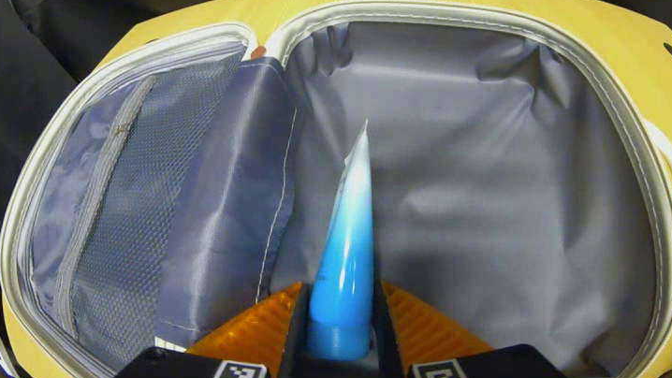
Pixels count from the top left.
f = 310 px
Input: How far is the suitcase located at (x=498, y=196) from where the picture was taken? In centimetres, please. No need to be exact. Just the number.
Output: 15
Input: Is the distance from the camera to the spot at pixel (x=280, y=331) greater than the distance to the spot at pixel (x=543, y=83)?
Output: No.
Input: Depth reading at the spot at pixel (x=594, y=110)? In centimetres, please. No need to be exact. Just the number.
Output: 12
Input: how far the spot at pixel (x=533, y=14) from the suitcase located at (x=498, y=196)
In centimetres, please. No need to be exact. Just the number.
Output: 30
